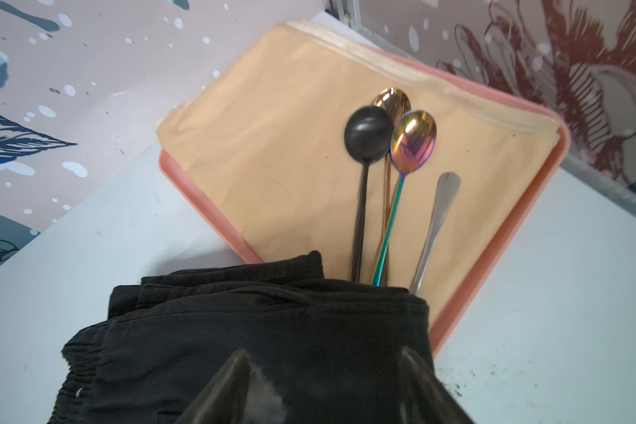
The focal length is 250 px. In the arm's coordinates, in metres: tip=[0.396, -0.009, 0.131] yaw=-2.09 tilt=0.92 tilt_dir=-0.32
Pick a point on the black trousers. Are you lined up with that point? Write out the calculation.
Black trousers: at (323, 334)
Spot straight below the gripper: (344, 356)
Gap right in the image: about -0.011 m
Gap up in the image: about 0.010 m
Image right, in the arm's axes = (cos(yaw), sin(yaw)) = (cos(-2.09), sin(-2.09)) = (-0.496, -0.868)
Image up, in the arm's axes = (-sin(yaw), cos(yaw)) = (0.868, -0.496)
Move = gap right * image right + gap up * image up = -0.011 * (-0.496, -0.868) + 0.010 * (0.868, -0.496) = (0.014, 0.005) m
Target = tip + move = (0.396, -0.009) + (0.014, 0.005) = (0.410, -0.004) m
Length of the move = sqrt(0.014^2 + 0.005^2) = 0.015 m
Lined up (within 0.02 m)? 0.015 < 0.02, so yes
